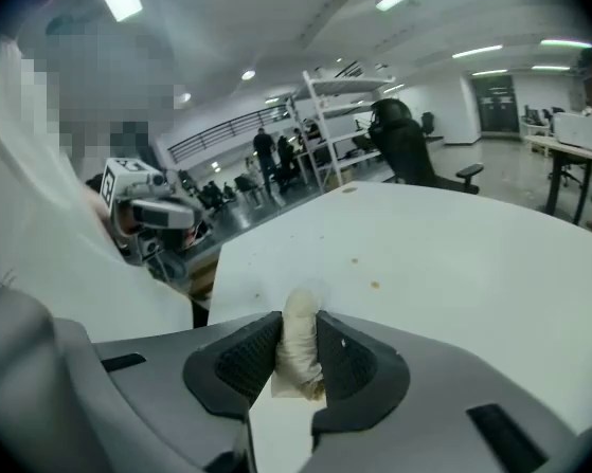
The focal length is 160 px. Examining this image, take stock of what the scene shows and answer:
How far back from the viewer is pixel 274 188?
3.87 m

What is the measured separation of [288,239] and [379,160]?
13.273ft

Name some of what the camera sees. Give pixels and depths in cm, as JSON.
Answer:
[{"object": "tissue", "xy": [298, 332], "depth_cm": 10.0}]

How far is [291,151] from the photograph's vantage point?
324.6cm

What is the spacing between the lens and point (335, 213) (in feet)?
1.43

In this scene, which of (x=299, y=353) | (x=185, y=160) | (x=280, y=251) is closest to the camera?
(x=299, y=353)

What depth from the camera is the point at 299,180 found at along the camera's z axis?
12.153 ft

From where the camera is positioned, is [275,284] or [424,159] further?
[424,159]

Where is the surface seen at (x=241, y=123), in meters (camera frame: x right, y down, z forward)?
(-1.793, -3.746, 4.478)

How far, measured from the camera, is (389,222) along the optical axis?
29.7 centimetres

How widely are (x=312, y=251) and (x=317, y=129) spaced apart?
3941 mm

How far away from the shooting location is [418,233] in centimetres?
23.5

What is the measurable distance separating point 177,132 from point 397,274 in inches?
246.28

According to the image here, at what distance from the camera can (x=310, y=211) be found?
522 mm

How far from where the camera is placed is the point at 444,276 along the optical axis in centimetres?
15.1

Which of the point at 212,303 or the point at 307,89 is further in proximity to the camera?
the point at 307,89

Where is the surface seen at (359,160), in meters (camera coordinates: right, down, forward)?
(0.959, -1.152, 2.181)

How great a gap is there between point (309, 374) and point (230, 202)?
489.2 centimetres
